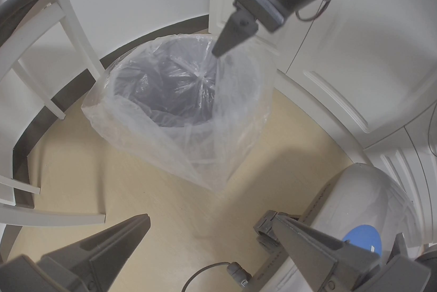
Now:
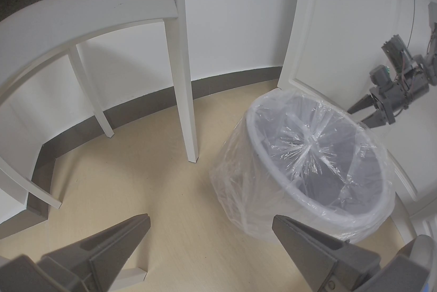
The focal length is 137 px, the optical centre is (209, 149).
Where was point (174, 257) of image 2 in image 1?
[121, 197]
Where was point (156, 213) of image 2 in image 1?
[104, 166]
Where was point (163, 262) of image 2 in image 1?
[115, 204]
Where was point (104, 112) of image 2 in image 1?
[52, 99]
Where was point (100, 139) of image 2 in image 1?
[56, 124]
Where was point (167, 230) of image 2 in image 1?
[114, 177]
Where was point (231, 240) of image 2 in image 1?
[161, 175]
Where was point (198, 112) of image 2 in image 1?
hidden
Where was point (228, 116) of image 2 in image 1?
hidden
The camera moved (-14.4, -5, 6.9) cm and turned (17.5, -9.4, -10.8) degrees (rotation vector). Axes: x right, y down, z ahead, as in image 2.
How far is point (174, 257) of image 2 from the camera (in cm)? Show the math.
In image 1: (121, 197)
Lens distortion: too large to triangulate
Estimated depth ~ 24.9 cm
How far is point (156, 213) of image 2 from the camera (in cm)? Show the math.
In image 1: (104, 166)
Lens distortion: too large to triangulate
Estimated depth ~ 31.4 cm
